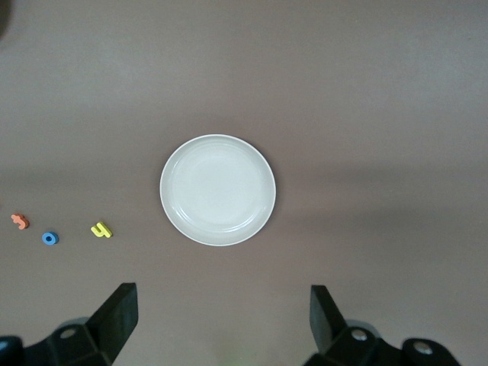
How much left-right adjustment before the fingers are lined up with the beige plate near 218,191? Left 35mm
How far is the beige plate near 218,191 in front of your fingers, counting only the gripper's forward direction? About 368mm
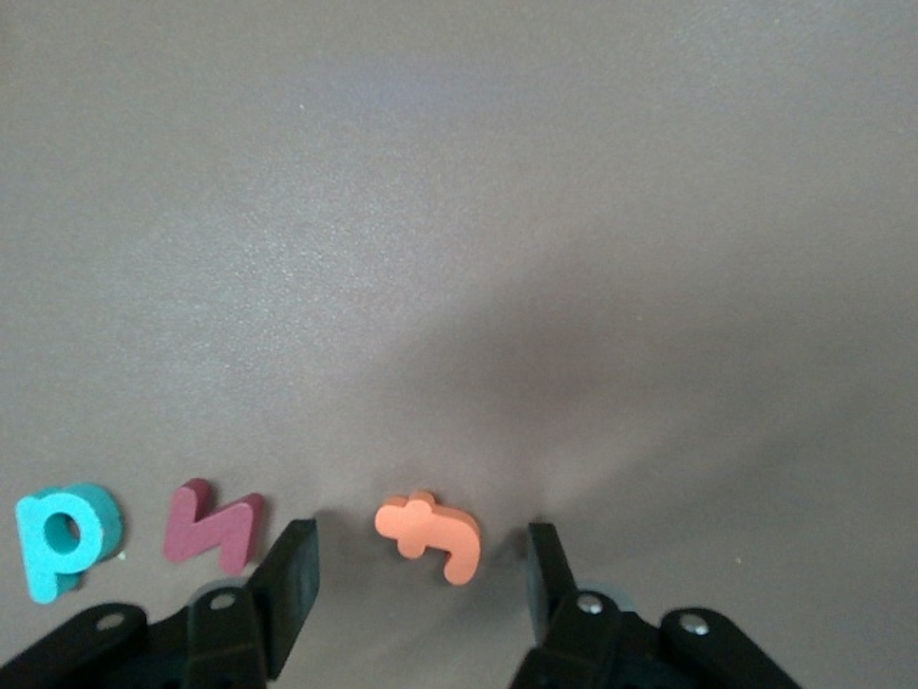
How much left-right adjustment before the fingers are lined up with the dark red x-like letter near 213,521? Left 60mm
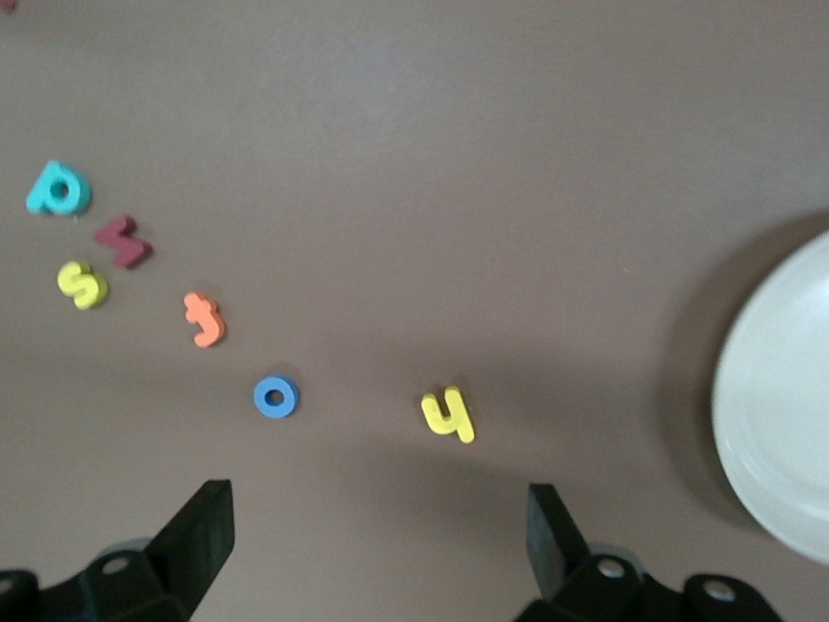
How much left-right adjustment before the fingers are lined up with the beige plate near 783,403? Right 218mm
